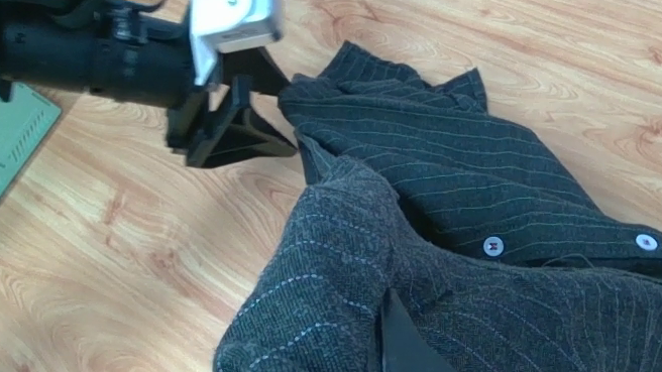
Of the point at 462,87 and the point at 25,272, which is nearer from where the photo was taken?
the point at 462,87

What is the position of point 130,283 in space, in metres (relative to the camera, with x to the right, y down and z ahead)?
(-0.182, 0.090, 0.603)

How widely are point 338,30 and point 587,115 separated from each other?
25.0 centimetres

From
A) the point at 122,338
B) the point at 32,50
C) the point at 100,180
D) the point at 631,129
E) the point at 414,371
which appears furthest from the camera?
the point at 100,180

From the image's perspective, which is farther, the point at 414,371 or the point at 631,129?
the point at 631,129

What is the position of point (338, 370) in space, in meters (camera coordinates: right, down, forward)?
(0.001, 0.027, 0.093)

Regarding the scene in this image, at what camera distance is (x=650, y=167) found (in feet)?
1.519

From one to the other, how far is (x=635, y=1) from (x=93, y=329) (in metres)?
0.548

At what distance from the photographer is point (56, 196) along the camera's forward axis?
686 millimetres

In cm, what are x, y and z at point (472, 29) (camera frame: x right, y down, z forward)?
(12.5, -13.6, 57.1)

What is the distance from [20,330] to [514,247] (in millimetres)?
485

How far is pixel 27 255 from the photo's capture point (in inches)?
26.29

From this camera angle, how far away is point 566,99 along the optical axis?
51.1cm

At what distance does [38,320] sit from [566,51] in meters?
0.537

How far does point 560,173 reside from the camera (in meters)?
0.443

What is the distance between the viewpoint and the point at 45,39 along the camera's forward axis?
1.283ft

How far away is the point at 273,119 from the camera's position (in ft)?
1.966

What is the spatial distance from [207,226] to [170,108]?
0.581 feet

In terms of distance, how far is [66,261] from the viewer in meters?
0.645

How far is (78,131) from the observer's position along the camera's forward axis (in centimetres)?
71.2

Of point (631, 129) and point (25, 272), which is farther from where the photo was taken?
point (25, 272)

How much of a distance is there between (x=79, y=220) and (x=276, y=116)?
0.757ft

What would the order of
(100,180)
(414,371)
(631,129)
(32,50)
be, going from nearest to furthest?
1. (414,371)
2. (32,50)
3. (631,129)
4. (100,180)
